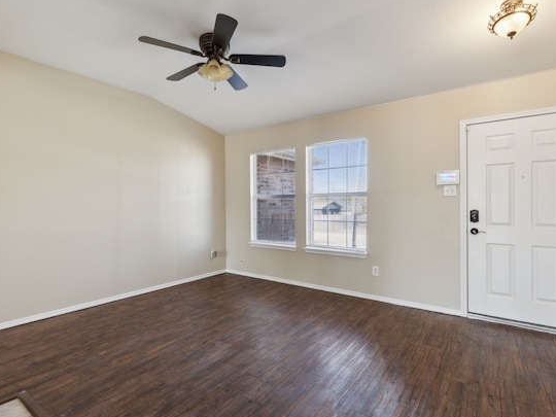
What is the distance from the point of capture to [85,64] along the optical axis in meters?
3.16

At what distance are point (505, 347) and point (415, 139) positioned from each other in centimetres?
227

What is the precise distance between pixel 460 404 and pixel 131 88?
4.66 meters

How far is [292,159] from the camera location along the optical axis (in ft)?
15.1

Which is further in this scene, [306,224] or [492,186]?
[306,224]

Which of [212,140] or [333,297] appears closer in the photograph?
[333,297]

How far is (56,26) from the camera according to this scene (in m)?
2.51

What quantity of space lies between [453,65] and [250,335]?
330 cm

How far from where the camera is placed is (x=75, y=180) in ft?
11.2

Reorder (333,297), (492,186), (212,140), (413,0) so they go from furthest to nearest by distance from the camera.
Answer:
(212,140)
(333,297)
(492,186)
(413,0)

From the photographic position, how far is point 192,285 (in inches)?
177

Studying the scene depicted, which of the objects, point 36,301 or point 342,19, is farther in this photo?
point 36,301

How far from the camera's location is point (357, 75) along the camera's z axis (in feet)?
10.3

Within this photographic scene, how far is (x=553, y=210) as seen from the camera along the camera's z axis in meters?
2.84

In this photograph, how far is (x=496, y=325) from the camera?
3017 millimetres

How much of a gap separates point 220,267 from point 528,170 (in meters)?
4.50

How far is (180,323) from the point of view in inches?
121

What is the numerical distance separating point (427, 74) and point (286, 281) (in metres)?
3.33

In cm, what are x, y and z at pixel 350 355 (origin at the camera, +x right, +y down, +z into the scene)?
(60, 123, 242)

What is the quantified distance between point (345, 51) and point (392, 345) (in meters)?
2.76

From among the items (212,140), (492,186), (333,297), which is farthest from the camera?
(212,140)

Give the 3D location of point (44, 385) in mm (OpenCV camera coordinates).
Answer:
(-1655, 1255, 2014)

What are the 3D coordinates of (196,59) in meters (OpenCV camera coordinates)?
(-0.88, -1.60, 3.06)
